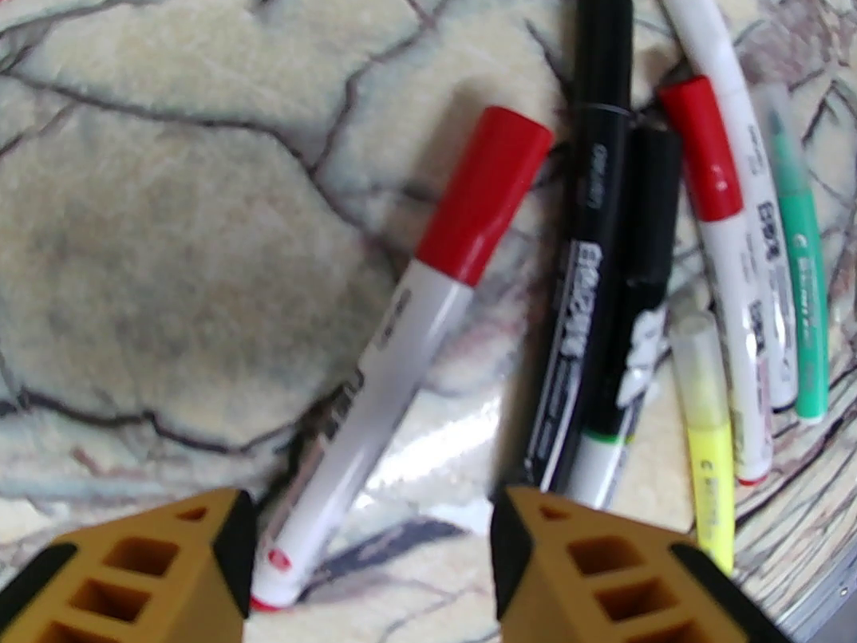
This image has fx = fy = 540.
| the black marker at 589,217 distance to camera | 11.4 centimetres. |
| further back: the green pen at 799,271 or the red cap at 490,193 | The green pen. |
| grip width for the white pen at 389,368 | 1.4 centimetres. |
